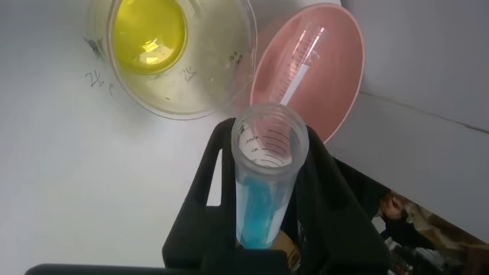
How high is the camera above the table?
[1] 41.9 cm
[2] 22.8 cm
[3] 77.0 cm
[2] 22.8 cm

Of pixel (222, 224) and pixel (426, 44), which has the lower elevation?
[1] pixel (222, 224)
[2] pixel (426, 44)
[2] pixel (426, 44)

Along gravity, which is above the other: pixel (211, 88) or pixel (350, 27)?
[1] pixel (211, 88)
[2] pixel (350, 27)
[2] pixel (350, 27)

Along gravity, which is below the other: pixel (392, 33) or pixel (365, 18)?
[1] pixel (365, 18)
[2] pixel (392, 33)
[1] pixel (365, 18)

